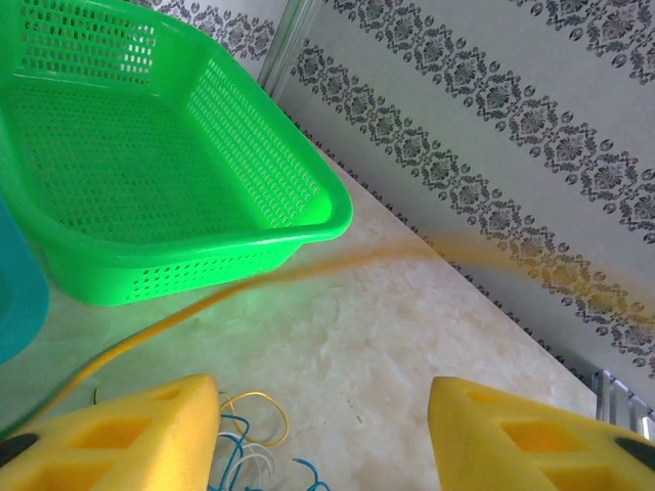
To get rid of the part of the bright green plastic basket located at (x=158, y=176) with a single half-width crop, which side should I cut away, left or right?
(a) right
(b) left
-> b
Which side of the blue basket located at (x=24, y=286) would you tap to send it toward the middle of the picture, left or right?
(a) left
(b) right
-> a
